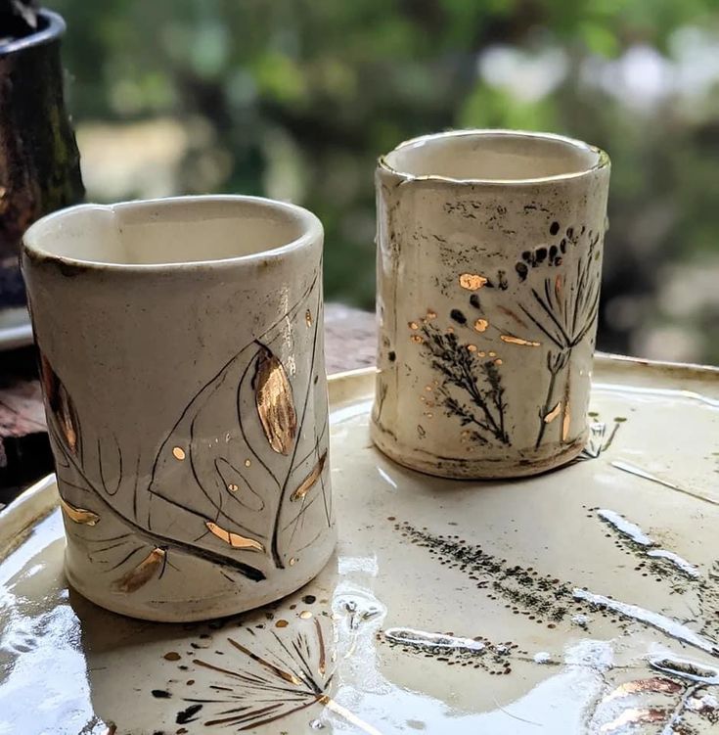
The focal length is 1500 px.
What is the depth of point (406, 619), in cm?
37.8
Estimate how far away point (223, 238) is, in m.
0.407
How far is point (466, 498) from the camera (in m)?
0.431
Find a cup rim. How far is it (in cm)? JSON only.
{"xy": [99, 264], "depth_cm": 35.4}
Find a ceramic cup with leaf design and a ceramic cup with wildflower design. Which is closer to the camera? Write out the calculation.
Ceramic cup with leaf design: at (184, 401), depth ≈ 36.2 cm
Ceramic cup with wildflower design: at (486, 300), depth ≈ 42.6 cm
Comparison: 36.2 < 42.6
Answer: ceramic cup with leaf design
